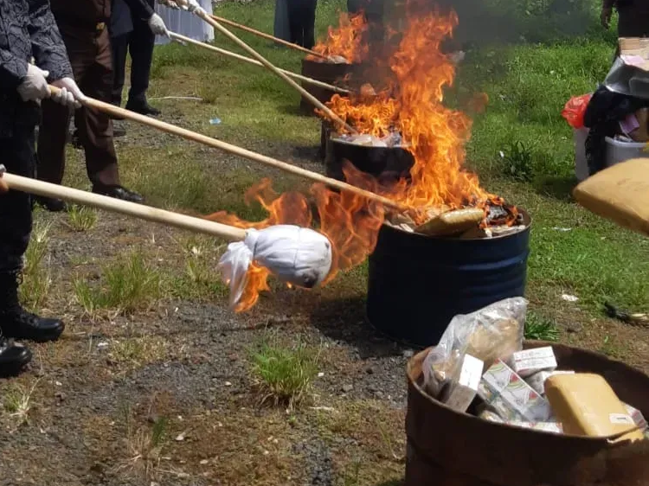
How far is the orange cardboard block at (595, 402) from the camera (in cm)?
286.3
